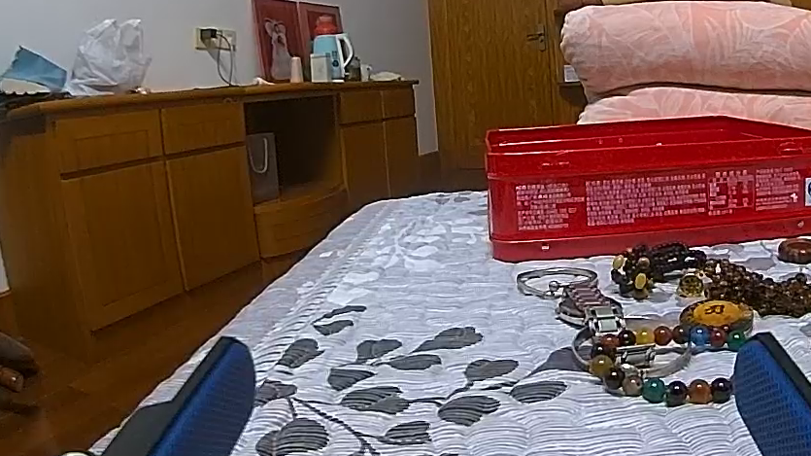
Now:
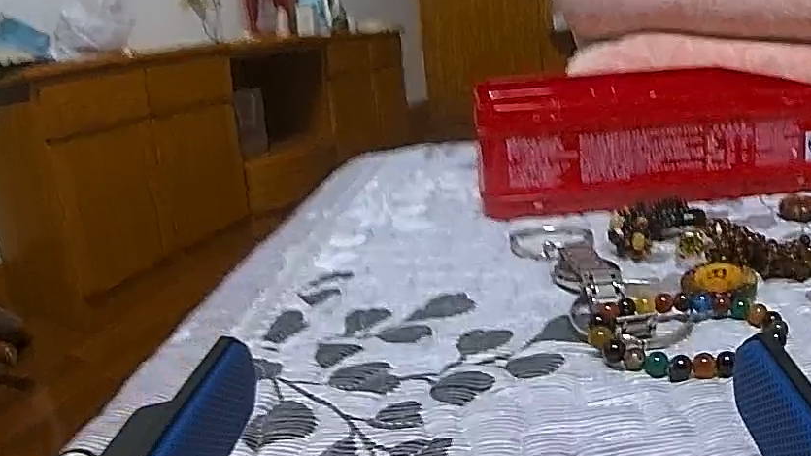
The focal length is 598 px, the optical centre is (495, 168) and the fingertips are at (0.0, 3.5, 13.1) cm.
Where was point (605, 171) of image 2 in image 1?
[610, 215]
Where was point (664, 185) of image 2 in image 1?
[667, 229]
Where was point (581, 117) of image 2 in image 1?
[588, 164]
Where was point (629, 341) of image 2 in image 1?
[629, 369]
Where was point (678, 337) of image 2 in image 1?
[675, 368]
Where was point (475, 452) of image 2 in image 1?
out of view
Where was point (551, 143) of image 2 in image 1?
[558, 189]
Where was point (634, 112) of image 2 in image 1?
[640, 159]
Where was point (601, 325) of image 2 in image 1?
[602, 354]
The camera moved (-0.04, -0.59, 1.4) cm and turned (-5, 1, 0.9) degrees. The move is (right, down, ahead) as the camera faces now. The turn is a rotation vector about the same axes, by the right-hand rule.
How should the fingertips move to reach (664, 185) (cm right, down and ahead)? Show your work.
Match in image 1: (667, 229)
Lens distortion: too large to triangulate
Depth by eye: about 36.6 cm
Right of the camera: about 10.7 cm
Down from the camera: about 1.1 cm
Offset = (right, down, depth) - fingertips = (10.7, 1.1, 36.6) - (0.0, 3.5, 13.1) = (10.7, -2.4, 23.5) cm
Between the fingers? no
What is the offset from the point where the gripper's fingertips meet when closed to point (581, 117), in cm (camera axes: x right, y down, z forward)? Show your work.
Match in image 1: (588, 164)
Lens distortion: small
Corrected for the turn = (588, 164) rotated by (5, -1, -0.9) degrees = (577, 110)
Shift in y = 110 - 117 = -7 px, too small to triangulate
Depth by eye: about 35.5 cm
Right of the camera = (x - centre x) * depth / focal length = (581 - 495) * 35.5 / 598 = 5.1 cm
Down from the camera = (y - centre y) * depth / focal length = (117 - 168) * 35.5 / 598 = -3.0 cm
Offset = (right, down, depth) - fingertips = (5.1, -3.0, 35.5) - (0.0, 3.5, 13.1) = (5.1, -6.5, 22.4) cm
Between the fingers? no
